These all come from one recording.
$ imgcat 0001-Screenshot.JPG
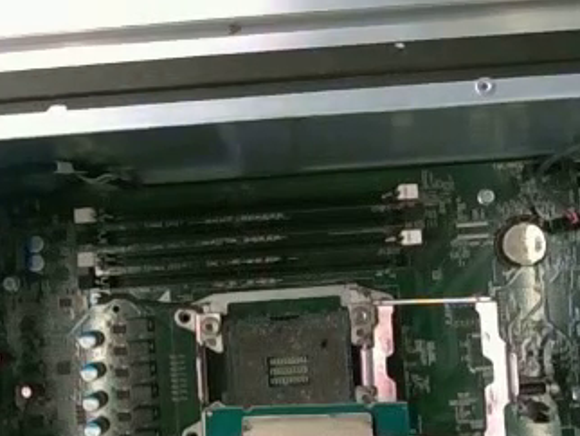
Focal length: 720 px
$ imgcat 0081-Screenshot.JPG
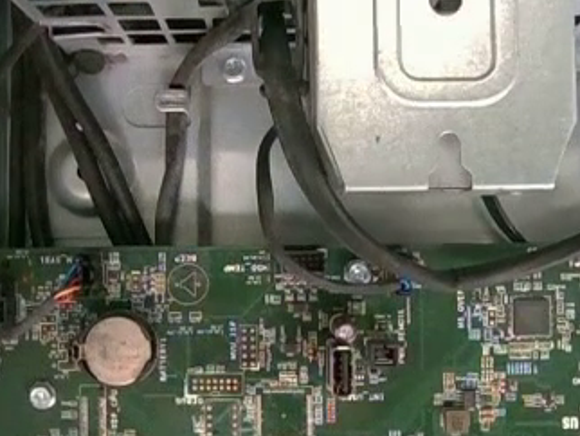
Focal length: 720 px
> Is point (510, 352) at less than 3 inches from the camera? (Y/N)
N
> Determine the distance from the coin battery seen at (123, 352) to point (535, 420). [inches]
4.9 inches
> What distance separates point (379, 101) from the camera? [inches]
5.2 inches
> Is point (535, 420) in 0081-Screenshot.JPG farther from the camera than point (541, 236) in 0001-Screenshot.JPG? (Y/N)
N
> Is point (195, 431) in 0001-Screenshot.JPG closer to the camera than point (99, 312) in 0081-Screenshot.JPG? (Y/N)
N
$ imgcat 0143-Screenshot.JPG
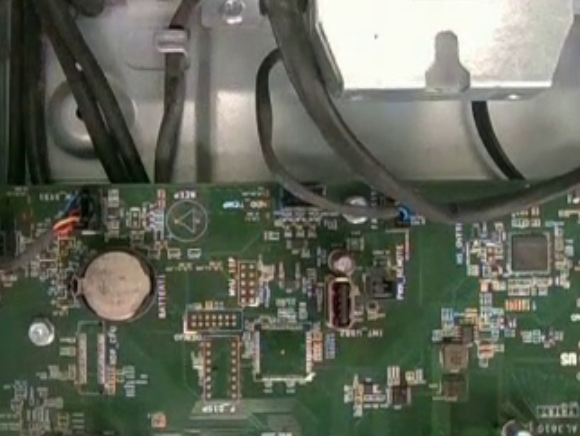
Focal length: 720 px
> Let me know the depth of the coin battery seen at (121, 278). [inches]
8.1 inches
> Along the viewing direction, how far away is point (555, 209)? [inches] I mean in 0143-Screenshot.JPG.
8.5 inches
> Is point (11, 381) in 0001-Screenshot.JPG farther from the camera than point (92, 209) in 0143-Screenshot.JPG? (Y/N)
Y
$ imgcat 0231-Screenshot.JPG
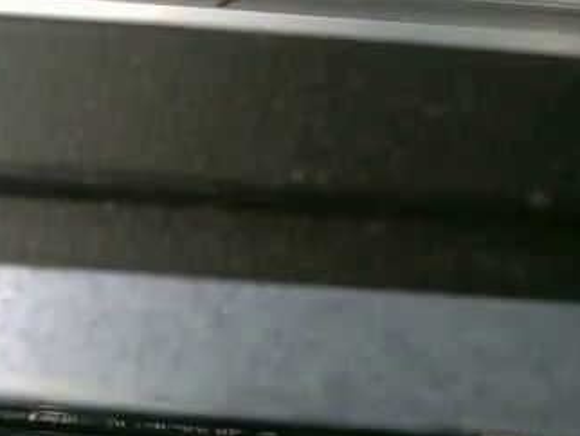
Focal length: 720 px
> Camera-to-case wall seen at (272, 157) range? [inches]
1.3 inches
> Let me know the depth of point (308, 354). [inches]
1.3 inches
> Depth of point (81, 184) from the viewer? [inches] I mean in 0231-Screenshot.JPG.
1.3 inches
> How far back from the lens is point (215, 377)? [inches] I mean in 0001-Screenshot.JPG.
12.9 inches
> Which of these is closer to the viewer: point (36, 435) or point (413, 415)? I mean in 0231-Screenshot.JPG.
Point (413, 415)
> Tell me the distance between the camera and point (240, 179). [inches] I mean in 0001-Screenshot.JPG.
13.4 inches
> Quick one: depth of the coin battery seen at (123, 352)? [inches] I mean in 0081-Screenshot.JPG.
8.1 inches
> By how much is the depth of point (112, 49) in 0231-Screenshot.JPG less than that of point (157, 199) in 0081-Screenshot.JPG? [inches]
7.7 inches
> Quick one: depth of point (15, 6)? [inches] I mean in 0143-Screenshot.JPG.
8.9 inches
